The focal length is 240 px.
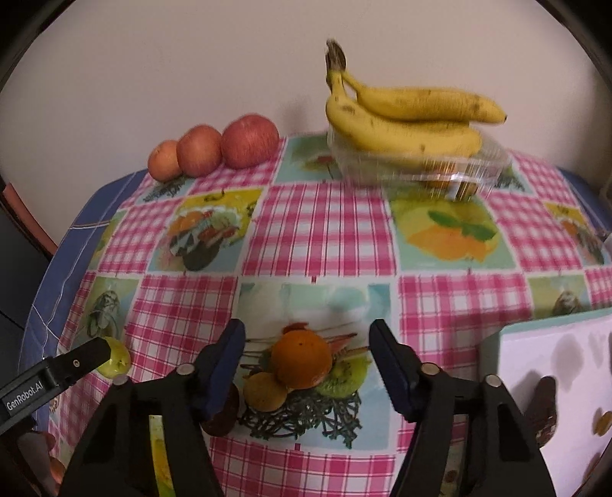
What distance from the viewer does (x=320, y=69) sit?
23.6 cm

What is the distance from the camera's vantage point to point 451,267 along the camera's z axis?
15.2 cm

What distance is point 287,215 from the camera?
211mm

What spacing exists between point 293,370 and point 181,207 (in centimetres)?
23.8

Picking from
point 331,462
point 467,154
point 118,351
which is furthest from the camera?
point 467,154

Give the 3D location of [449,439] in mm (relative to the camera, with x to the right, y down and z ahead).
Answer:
(38, 47, 40)

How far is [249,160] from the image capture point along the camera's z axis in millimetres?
262

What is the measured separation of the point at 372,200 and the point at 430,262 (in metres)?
0.08

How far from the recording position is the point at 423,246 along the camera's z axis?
0.17 meters

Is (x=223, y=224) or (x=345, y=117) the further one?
(x=223, y=224)

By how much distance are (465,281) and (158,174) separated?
1.302 feet

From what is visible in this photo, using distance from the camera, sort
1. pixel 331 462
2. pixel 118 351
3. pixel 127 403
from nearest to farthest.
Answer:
pixel 127 403, pixel 331 462, pixel 118 351

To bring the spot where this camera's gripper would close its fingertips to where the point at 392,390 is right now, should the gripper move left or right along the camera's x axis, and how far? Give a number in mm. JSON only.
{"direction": "right", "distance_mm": 33}

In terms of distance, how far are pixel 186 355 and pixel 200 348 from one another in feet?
0.05

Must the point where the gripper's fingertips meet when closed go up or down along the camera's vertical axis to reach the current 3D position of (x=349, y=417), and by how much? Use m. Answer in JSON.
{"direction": "down", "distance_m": 0.056}

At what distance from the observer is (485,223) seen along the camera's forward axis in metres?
0.17

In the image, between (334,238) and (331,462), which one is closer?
(331,462)

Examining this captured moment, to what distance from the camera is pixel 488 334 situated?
12.0 centimetres

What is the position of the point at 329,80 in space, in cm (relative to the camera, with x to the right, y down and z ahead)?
(2.3, -17.2, 17.2)

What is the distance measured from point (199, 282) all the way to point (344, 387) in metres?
0.14

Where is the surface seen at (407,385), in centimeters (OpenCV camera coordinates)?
(3.6, 4.3, 6.9)

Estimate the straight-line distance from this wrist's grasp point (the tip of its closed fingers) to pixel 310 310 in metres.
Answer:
0.03

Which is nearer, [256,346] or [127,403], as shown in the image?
[127,403]

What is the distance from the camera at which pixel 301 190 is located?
0.23 m

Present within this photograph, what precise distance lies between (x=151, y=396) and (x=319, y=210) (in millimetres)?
188

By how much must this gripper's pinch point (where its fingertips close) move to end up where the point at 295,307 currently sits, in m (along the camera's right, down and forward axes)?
(-0.008, -0.006, 0.031)

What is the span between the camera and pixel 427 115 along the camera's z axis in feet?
0.56
